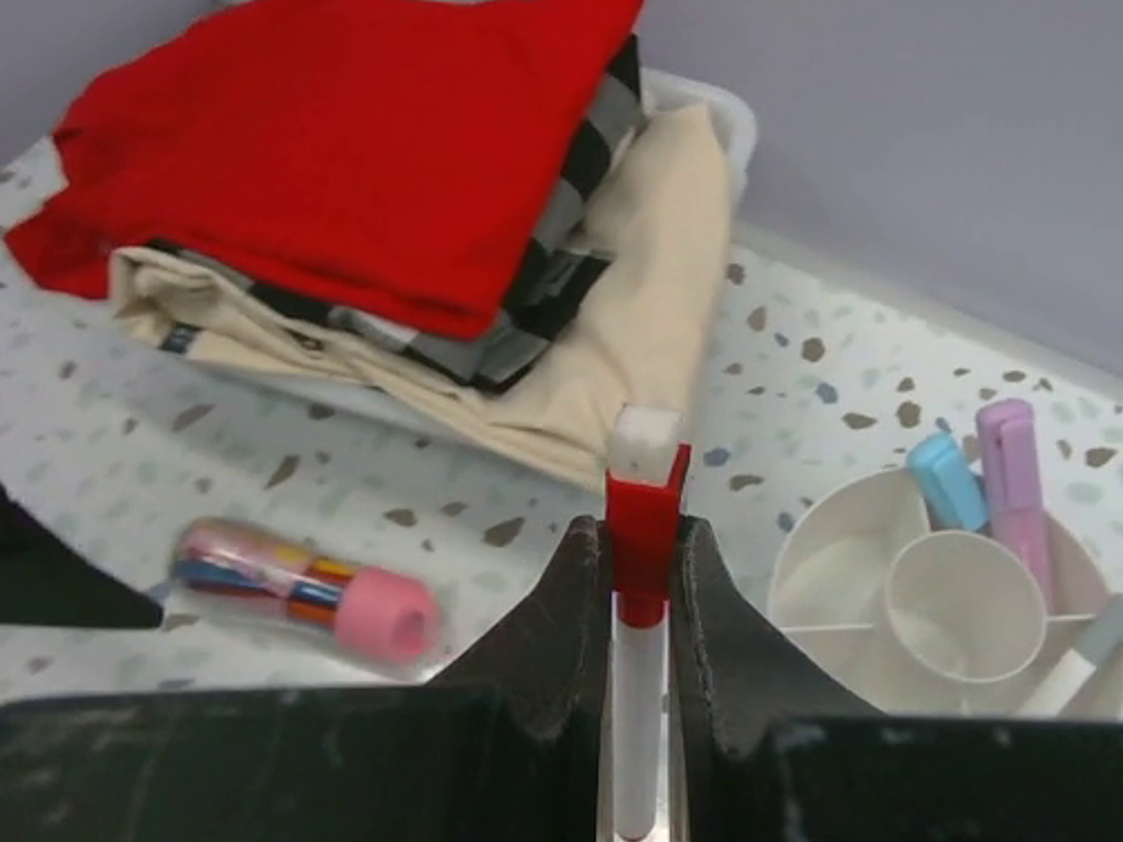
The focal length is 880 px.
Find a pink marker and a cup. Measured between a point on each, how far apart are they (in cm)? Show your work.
Pink marker: at (1010, 458), depth ≈ 36.4 cm
Cup: at (963, 606), depth ≈ 36.3 cm
Offset in the image plane ≈ 6.4 cm
Depth offset = 36.4 − 36.3 = 0.1 cm
Total distance = √(offset in the image plane² + depth offset²) = √(6.4² + 0.1²) = 6.4 cm
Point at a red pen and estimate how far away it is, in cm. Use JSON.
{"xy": [641, 485], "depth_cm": 13.3}
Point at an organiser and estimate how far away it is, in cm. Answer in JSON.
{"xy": [829, 557], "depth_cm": 39.9}
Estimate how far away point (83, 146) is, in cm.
46.1
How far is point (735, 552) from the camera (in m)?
0.48
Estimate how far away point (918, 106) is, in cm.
48.3
